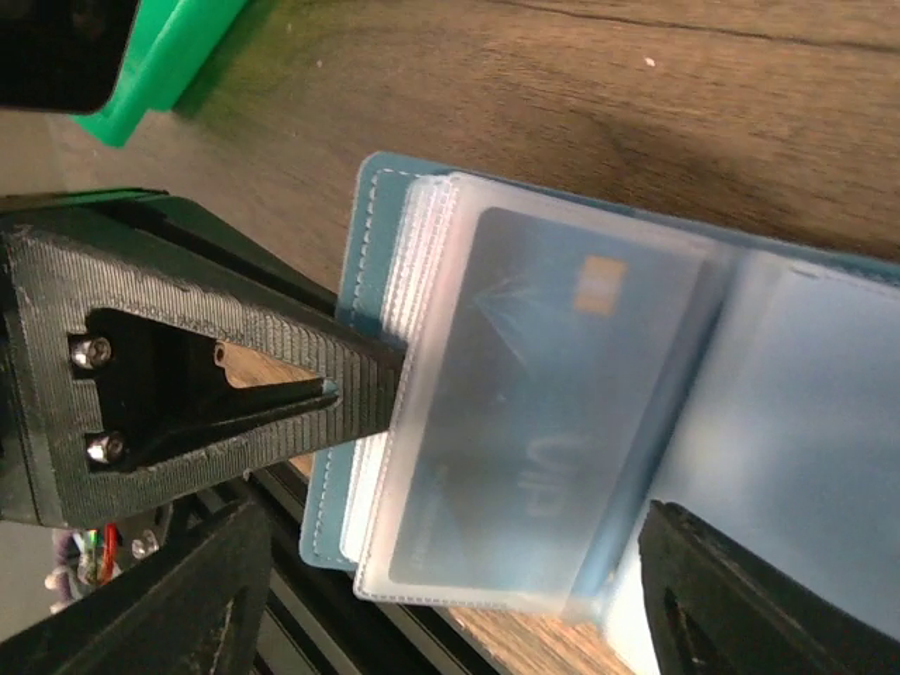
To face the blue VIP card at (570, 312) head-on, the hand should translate 2 centimetres right and 3 centimetres up.
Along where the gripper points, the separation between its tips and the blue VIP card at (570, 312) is 3 centimetres.
